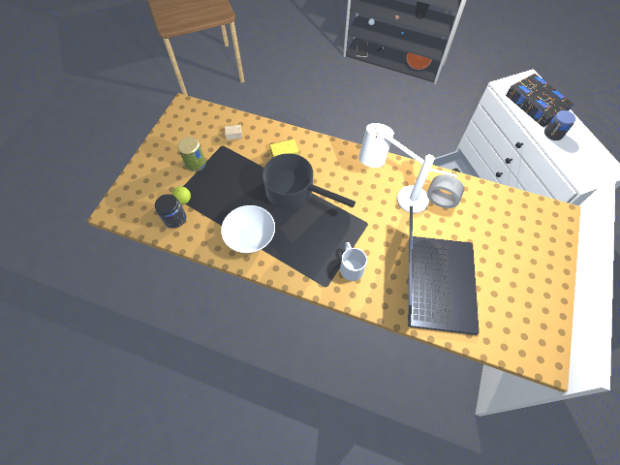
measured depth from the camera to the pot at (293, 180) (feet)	4.8
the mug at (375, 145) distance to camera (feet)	4.2
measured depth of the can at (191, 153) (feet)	4.6
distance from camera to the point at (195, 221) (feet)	4.6
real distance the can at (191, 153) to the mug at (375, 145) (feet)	2.0
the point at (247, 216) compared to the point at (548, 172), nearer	point at (247, 216)
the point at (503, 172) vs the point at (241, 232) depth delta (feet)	2.1
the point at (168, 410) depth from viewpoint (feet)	5.9
